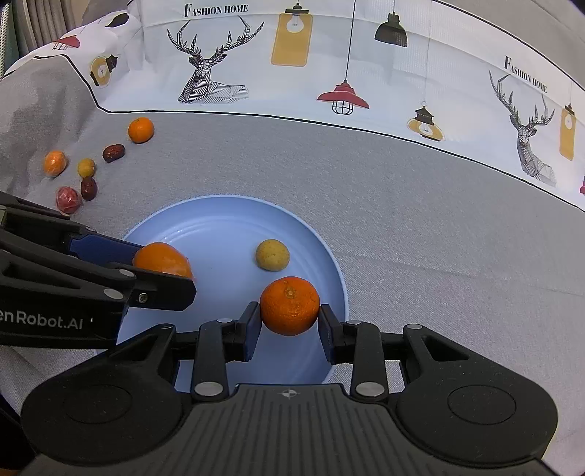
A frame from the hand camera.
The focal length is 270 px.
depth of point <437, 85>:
0.36 metres.
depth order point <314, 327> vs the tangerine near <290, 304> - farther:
Point <314, 327>.
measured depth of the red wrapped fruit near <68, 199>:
0.24 metres.
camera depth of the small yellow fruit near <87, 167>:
0.27 metres.
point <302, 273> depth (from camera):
0.22 metres.
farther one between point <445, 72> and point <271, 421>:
Point <445, 72>.
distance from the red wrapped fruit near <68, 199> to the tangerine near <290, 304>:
0.29 metres.
